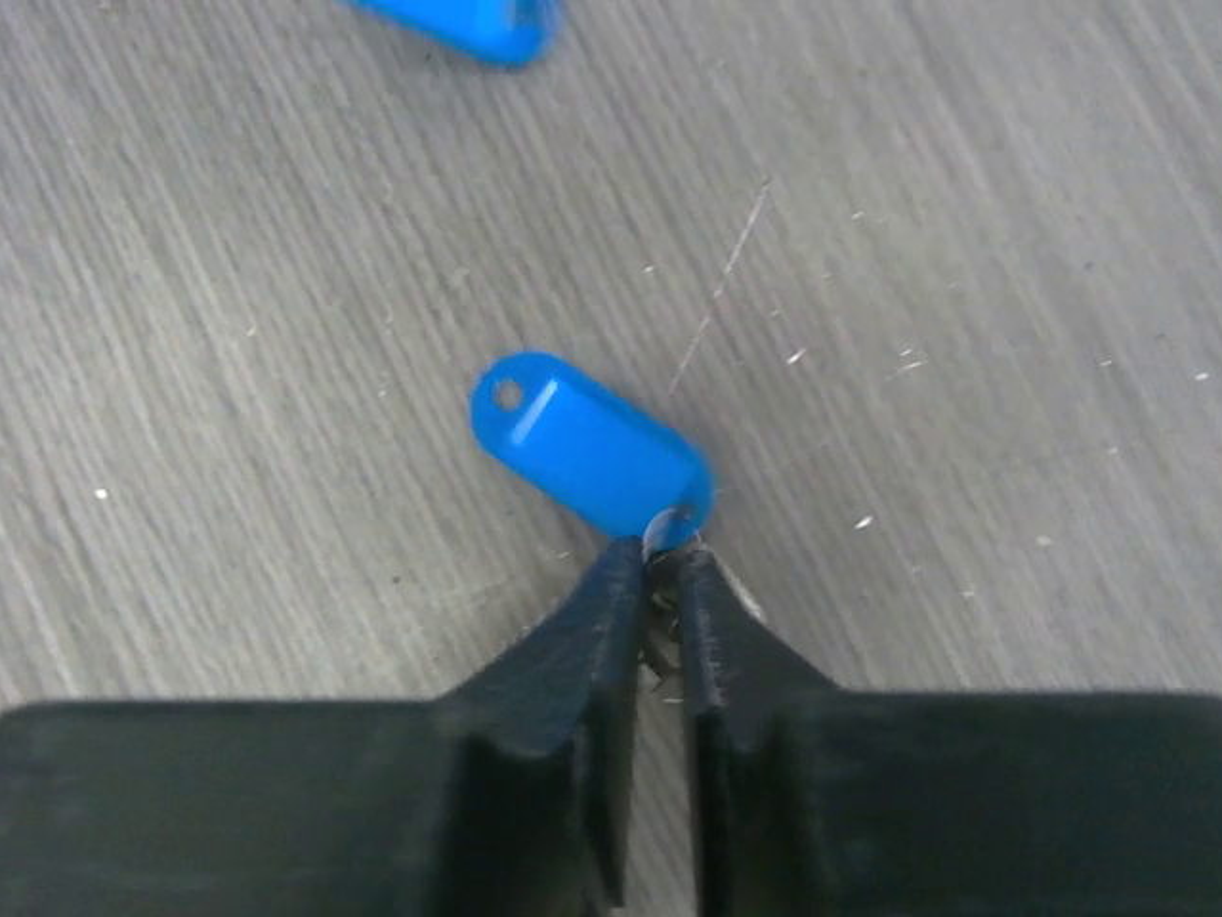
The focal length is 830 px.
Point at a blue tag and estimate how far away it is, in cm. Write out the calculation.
Position in the image: (625, 472)
Edge pixels: (481, 377), (702, 524)
Span in the image = sqrt((702 - 481)**2 + (524 - 377)**2) = 265 px
True span ~ 4.9 cm
Depth = focal length * true span / span in the image = 830 * 4.9 / 265 = 15.3 cm
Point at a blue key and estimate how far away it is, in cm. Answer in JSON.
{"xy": [501, 42], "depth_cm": 15.4}
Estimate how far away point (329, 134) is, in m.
0.16
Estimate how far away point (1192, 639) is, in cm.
16.5
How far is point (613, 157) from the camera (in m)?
0.16
